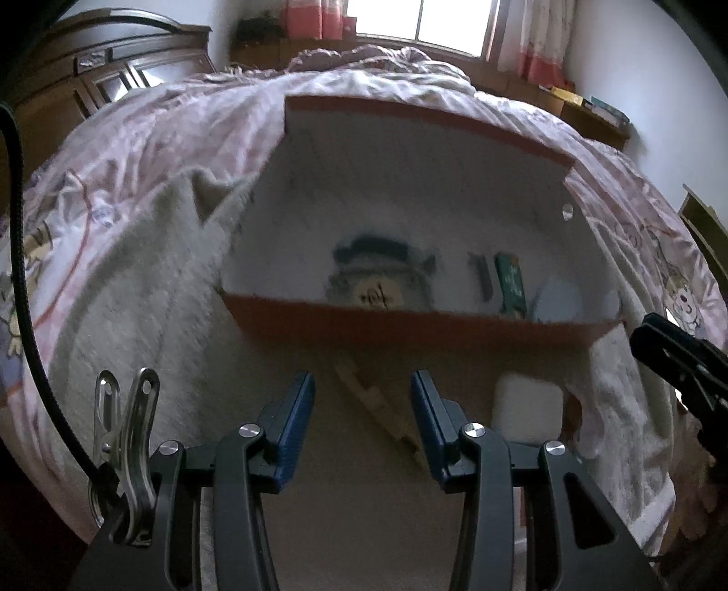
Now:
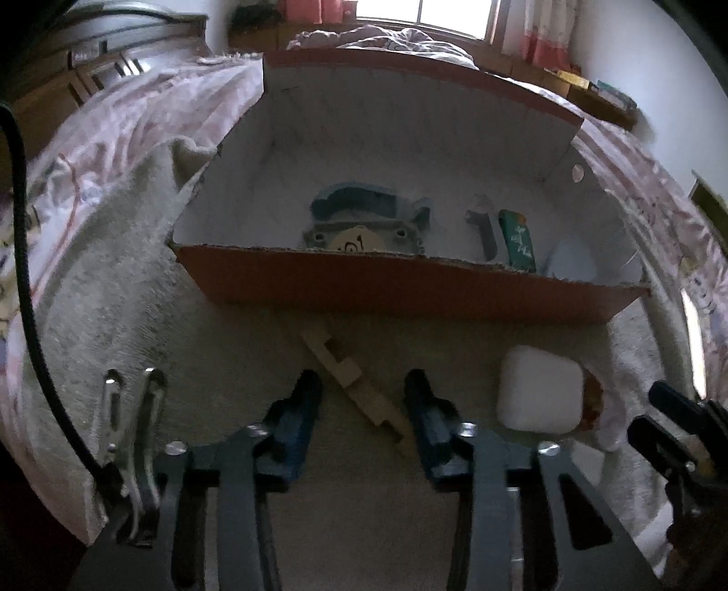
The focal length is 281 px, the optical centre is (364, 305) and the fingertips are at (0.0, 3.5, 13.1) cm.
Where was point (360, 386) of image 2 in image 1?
[383, 409]
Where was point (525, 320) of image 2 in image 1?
[516, 350]
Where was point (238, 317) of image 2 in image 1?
[273, 351]
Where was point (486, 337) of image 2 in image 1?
[483, 365]
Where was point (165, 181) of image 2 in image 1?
[188, 214]
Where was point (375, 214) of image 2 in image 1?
[390, 258]
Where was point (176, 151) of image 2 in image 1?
[195, 182]
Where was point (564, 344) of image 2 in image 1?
[549, 369]
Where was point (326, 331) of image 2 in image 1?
[355, 364]
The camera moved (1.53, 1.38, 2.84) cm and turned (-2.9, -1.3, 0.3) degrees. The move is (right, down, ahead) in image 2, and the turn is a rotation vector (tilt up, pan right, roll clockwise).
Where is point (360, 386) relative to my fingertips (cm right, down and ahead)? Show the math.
Match in image 1: (383, 409)
Lens distortion: small
Corrected for the turn = (383, 409) rotated by (2.9, 1.3, -0.3) degrees = (390, 393)
Shift in x = 390 - 360 = 30 px
Pixels from centre = 390 - 364 = 26 px
Depth = (focal length · move right - pixels from centre · move ahead) / shift = (281 · 1.53 - 26 · 2.84) / 30 = (429.93 - 73.84) / 30 = 356.09 / 30 = 11.9 cm
Right of the camera = (x - centre x) · depth / focal length = (360 - 364) · 11.9 / 281 = -0.2 cm
Down from the camera = (y - centre y) · depth / focal length = (386 - 305) · 11.9 / 281 = 3.4 cm
From the fingertips = (right, down, depth) - fingertips = (-0.2, 3.4, 11.9) - (0.0, 3.5, 13.1) = (-0.2, -0.1, -1.2) cm
Would the fingertips close on that exact spot? yes
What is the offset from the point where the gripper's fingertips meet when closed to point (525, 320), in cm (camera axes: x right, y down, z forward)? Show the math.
Match in image 1: (516, 350)
Lens distortion: too large to triangulate
Depth ≈ 14.6 cm
Right of the camera ≈ 9.5 cm
Down from the camera ≈ 0.9 cm
From the fingertips = (right, down, depth) - fingertips = (9.5, 0.9, 14.6) - (0.0, 3.5, 13.1) = (9.5, -2.6, 1.5) cm
Would the fingertips close on that exact spot? no
